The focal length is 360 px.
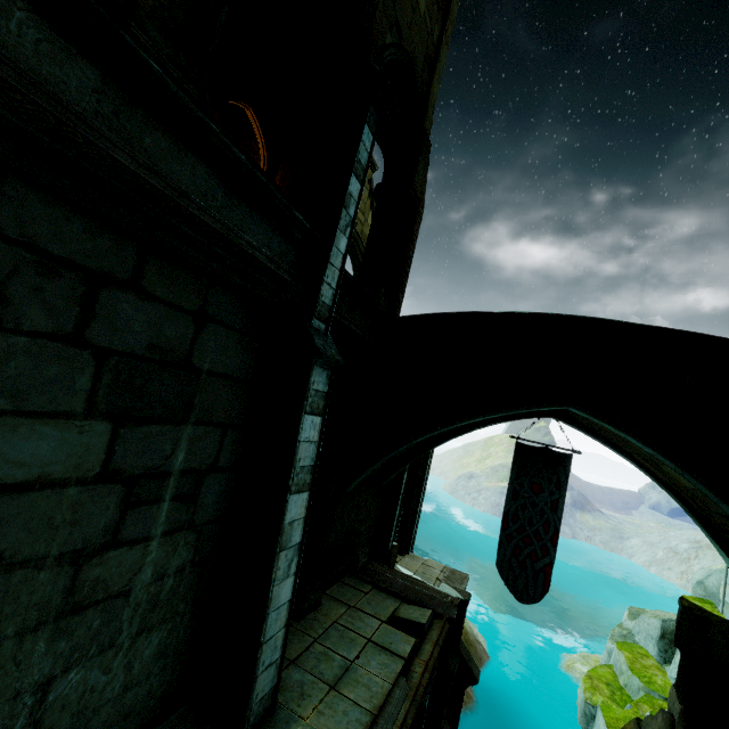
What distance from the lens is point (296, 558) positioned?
542cm

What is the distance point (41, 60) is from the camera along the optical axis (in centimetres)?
255

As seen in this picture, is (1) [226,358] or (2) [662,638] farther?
(2) [662,638]

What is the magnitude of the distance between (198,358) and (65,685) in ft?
11.0

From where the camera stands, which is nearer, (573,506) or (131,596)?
(131,596)

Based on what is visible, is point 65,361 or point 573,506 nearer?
point 65,361

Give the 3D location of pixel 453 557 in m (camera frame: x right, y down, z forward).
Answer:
(11.01, 23.77, 44.88)

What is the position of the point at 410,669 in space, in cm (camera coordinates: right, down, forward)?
(86, 567, 678)

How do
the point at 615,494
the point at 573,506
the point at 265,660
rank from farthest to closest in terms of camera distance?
the point at 615,494
the point at 573,506
the point at 265,660

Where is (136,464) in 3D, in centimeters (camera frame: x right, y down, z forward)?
(-234, 102, 374)

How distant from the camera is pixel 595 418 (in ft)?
24.4

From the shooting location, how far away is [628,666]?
14.5 m

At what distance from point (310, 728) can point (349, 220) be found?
7555 millimetres

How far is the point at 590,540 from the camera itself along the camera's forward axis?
161ft

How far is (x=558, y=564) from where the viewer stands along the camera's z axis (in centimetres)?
4312

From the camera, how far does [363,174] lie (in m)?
6.25

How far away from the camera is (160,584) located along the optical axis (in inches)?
167

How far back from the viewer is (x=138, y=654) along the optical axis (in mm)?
4145

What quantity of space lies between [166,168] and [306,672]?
7538 millimetres

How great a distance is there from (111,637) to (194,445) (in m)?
2.05

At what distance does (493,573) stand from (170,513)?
48.2 m

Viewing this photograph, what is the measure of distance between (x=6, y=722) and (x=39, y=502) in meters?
1.90

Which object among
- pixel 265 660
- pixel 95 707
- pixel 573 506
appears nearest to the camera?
pixel 95 707
